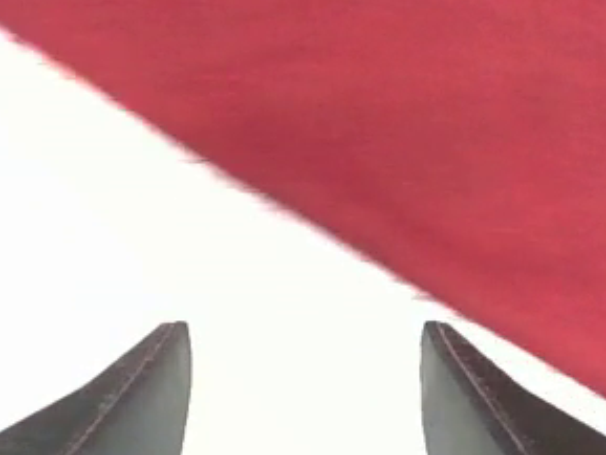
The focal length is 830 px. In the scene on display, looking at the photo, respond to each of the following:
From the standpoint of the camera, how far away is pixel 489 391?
0.107 meters

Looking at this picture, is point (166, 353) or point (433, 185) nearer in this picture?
point (166, 353)

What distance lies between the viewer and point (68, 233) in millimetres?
260

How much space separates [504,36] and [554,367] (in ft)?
0.339

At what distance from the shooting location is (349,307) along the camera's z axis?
25.8 centimetres

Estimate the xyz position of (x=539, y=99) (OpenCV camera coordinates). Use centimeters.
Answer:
(7.1, -3.8, 24.6)

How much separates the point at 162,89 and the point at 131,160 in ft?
0.079

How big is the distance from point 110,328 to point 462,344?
16.0cm

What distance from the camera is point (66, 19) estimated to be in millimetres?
250

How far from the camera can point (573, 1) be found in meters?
0.241

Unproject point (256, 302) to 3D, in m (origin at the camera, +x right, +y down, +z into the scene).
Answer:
(-0.014, 0.024, 0.260)

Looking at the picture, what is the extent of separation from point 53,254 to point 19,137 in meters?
0.038

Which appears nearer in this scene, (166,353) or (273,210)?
(166,353)

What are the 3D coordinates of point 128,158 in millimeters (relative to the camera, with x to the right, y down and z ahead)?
(-54, -21, 256)

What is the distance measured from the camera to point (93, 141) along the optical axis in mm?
256

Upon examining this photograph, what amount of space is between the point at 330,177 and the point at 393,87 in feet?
0.108

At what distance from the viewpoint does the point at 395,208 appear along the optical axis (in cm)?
25.3

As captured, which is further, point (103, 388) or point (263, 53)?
point (263, 53)

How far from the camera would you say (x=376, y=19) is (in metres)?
0.245

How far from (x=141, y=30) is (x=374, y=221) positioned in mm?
91

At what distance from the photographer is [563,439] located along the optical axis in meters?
0.090
